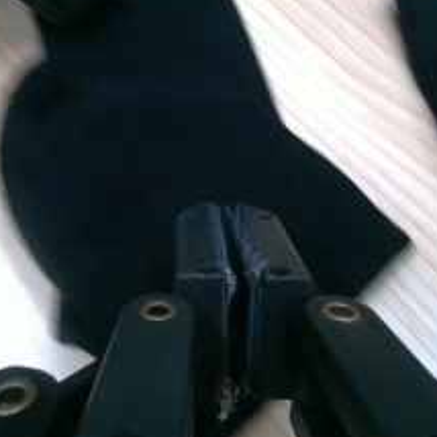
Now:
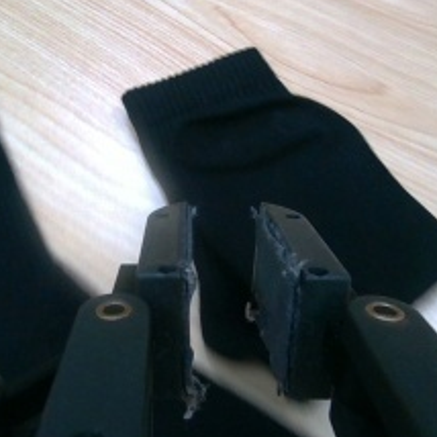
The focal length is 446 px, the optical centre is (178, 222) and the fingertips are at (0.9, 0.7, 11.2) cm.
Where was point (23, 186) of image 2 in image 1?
[258, 58]
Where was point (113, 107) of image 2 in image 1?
[367, 0]
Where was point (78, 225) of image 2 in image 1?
[320, 118]
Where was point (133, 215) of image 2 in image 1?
[387, 122]
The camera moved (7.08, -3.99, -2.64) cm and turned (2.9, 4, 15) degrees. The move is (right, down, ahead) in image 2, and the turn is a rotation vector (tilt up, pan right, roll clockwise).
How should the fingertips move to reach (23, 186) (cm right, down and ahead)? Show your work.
In image 1: (258, 58)
Lens distortion: small
Without the rotation = (258, 58) rotated by (-2.9, -4, -15) degrees = (184, 73)
Disparity in x = 184 - 23 = 161 px
Pixels from centre = 184 - 178 = 6 px
Depth = (focal length * move right - pixels from centre * move ahead) / disparity = (446 * 7.08 - 6 * (-2.64)) / 161 = (3157.68 - (-15.84)) / 161 = 3173.52 / 161 = 19.7 cm
Right of the camera = (x - centre x) * depth / focal length = (23 - 178) * 19.7 / 446 = -6.8 cm
Down from the camera = (y - centre y) * depth / focal length = (186 - 222) * 19.7 / 446 = -1.6 cm
Offset = (right, down, depth) - fingertips = (-6.8, -1.6, 19.7) - (0.9, 0.7, 11.2) = (-7.7, -2.3, 8.5) cm
Between the fingers? no
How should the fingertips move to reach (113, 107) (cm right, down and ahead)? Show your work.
In image 1: (367, 0)
Lens distortion: small
Without the rotation = (367, 0) rotated by (-2.9, -4, -15) degrees = (270, -3)
Disparity in x = 270 - 113 = 157 px
Pixels from centre = 270 - 178 = 92 px
Depth = (focal length * move right - pixels from centre * move ahead) / disparity = (446 * 7.08 - 92 * (-2.64)) / 157 = (3157.68 - (-242.88)) / 157 = 3400.56 / 157 = 21.7 cm
Right of the camera = (x - centre x) * depth / focal length = (113 - 178) * 21.7 / 446 = -3.2 cm
Down from the camera = (y - centre y) * depth / focal length = (107 - 222) * 21.7 / 446 = -5.6 cm
Offset = (right, down, depth) - fingertips = (-3.2, -5.6, 21.7) - (0.9, 0.7, 11.2) = (-4.1, -6.3, 10.5) cm
Between the fingers? no
